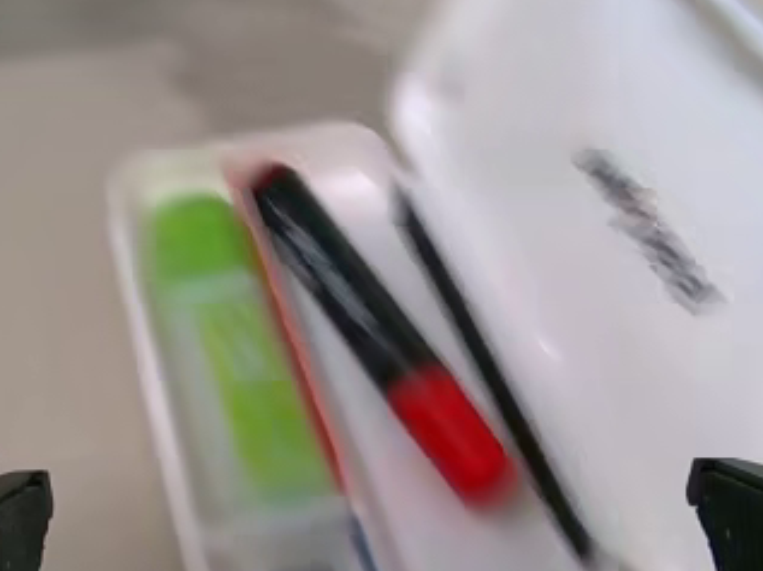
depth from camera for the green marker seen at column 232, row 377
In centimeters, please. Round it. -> around 25 cm
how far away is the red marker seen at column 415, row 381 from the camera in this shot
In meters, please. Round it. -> around 0.25 m
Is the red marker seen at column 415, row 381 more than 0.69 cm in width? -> yes
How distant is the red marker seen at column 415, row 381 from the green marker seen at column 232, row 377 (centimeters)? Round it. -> around 5 cm
